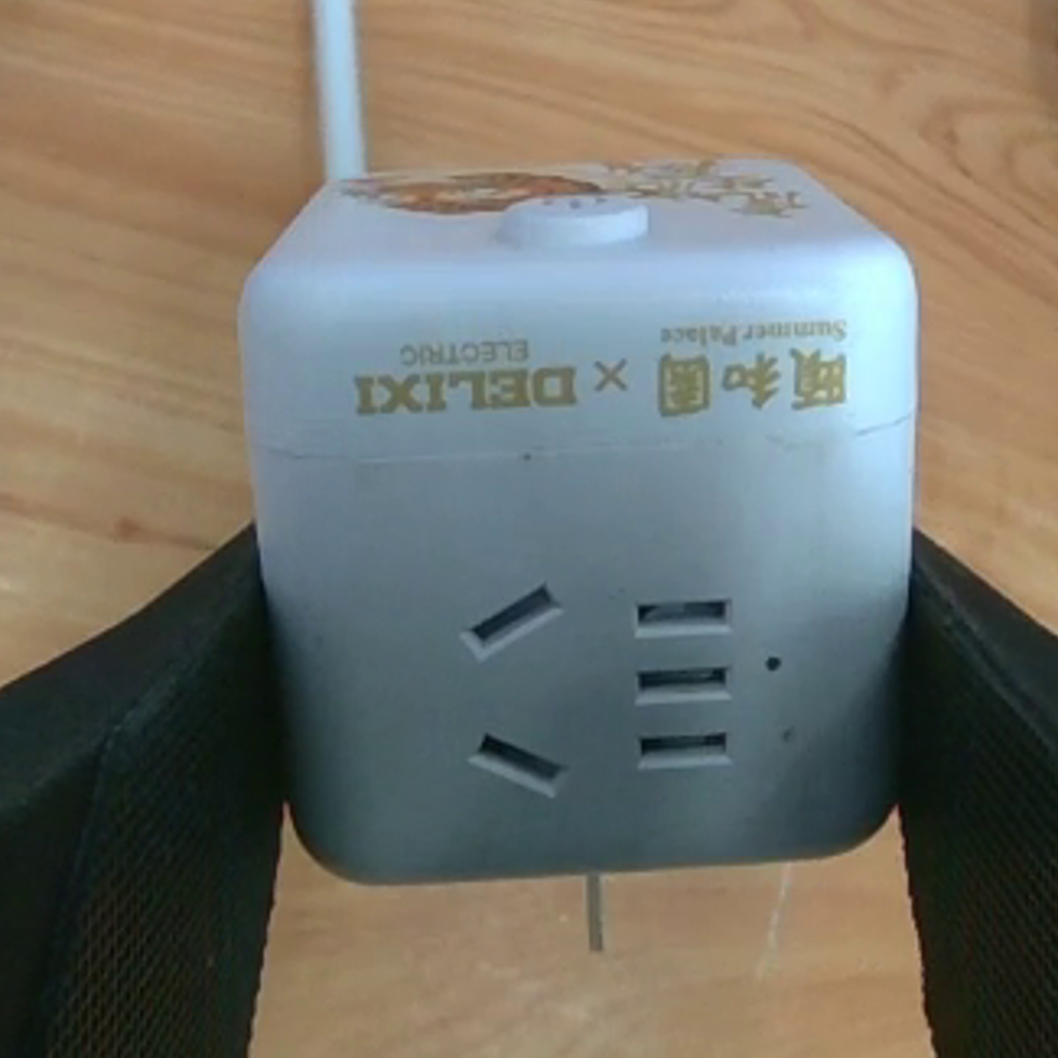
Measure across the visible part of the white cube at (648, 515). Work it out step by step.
Actual span ≈ 5.4 cm
Endpoints: (262, 535), (908, 502)
Apparent span = √((908 - 262)² + (535 - 502)²) = 647 px
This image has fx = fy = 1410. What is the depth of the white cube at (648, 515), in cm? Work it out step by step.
Distance from the camera = focal length × actual span / apparent span = 1410 × 5.4 / 647 = 11.8 cm
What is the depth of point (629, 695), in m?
0.119
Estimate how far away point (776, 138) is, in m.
0.282
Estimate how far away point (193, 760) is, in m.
0.103
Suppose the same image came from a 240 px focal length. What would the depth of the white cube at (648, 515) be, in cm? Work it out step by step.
Distance from the camera = focal length × actual span / apparent span = 240 × 5.4 / 647 = 2.0 cm
